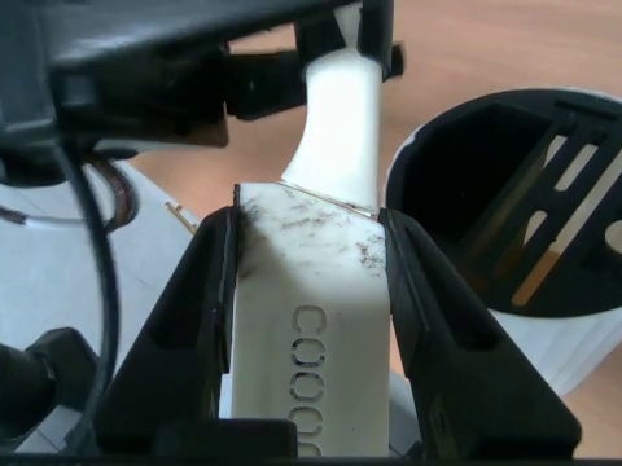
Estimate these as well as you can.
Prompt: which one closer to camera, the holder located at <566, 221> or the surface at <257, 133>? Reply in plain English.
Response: The holder located at <566, 221> is in front.

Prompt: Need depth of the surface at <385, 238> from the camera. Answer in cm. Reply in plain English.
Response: The surface at <385, 238> sits about 13 cm away.

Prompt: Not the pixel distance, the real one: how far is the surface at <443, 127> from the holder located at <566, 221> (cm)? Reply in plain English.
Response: Estimated: 9 cm.

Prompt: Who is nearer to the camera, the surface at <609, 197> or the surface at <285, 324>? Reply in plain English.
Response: The surface at <285, 324> is closest.

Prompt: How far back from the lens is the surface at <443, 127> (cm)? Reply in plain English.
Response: 27 cm or so.

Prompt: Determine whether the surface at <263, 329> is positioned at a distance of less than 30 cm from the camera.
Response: Yes.

